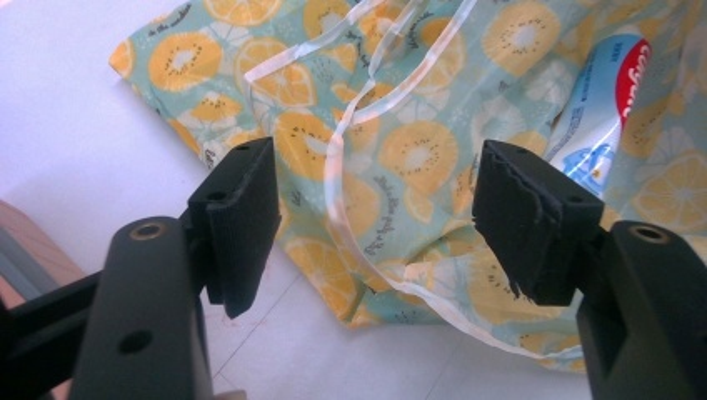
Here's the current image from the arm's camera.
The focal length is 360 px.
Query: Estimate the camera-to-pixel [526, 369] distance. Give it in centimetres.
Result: 19.5
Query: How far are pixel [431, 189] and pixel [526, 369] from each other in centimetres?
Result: 11.0
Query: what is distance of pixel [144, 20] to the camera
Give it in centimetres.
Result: 26.9
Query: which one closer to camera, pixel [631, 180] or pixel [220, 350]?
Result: pixel [220, 350]
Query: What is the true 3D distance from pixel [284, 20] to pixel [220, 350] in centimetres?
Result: 20.7
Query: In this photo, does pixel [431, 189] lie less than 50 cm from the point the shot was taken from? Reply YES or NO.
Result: YES
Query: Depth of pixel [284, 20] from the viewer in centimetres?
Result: 24.2
